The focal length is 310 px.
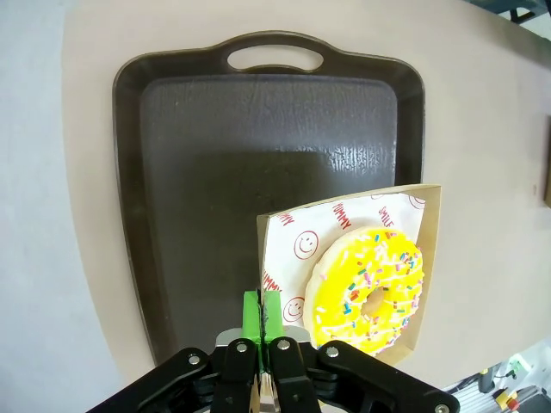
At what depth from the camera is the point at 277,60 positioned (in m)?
0.27

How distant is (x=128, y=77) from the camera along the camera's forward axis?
246 millimetres

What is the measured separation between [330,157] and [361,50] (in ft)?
0.38

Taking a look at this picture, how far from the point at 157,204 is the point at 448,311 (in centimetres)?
40.7

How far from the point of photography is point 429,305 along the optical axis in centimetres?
37.4

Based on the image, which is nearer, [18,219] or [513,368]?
[18,219]

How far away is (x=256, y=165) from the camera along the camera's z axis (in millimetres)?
294

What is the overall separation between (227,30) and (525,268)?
1.828 ft

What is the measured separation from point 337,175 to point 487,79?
0.25 m

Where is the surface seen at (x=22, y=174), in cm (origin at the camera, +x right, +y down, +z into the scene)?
(-26.7, -4.2, 26.1)

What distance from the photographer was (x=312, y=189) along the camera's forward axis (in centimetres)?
30.6

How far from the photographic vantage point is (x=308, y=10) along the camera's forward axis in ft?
0.86

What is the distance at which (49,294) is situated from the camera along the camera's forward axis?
0.30m

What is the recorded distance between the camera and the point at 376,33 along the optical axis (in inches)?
10.86

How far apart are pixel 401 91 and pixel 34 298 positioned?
0.48m

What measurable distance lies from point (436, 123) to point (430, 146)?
28 mm

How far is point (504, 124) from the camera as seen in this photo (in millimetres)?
320

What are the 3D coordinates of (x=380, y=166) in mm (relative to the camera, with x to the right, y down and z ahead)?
(114, -48, 309)

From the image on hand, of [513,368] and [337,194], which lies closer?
[337,194]

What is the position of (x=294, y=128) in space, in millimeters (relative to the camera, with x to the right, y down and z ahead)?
(23, -80, 289)
